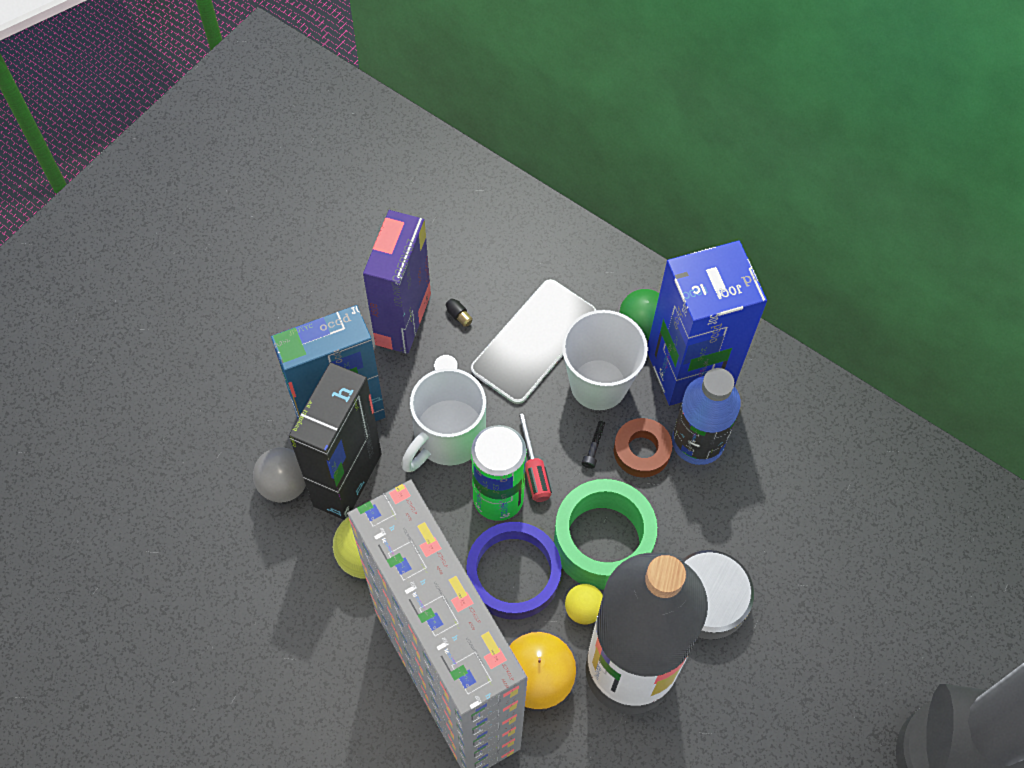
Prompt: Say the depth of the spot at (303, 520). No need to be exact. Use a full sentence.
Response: From the viewpoint of this photo, the spot at (303, 520) is 1.4 meters away.

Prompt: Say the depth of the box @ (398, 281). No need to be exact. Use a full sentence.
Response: From the viewpoint of this photo, the box @ (398, 281) is 1.3 meters away.

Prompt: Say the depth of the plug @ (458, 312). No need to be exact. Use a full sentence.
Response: From the viewpoint of this photo, the plug @ (458, 312) is 1.5 meters away.

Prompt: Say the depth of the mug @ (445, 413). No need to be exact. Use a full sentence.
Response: From the viewpoint of this photo, the mug @ (445, 413) is 1.4 meters away.

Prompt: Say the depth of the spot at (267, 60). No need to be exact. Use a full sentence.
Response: From the viewpoint of this photo, the spot at (267, 60) is 1.6 meters away.

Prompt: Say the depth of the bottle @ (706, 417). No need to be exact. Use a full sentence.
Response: From the viewpoint of this photo, the bottle @ (706, 417) is 1.3 meters away.

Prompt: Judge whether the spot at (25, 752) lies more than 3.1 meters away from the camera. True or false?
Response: false

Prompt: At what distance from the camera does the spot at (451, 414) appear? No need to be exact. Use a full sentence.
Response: The distance between the lens and the spot at (451, 414) is 1.4 meters.

